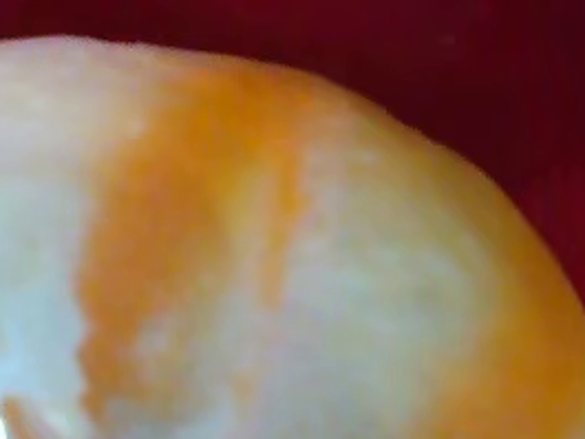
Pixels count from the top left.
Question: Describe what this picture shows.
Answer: A blurry close-up shows a rounded, pale cream object with orange patches against a dark red background.

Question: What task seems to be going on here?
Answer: Unclear, perhaps approaching an object

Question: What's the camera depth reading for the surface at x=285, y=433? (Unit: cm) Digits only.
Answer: 8.8

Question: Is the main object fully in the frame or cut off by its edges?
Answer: Cut off by the edges

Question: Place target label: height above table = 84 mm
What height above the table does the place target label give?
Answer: 84 mm

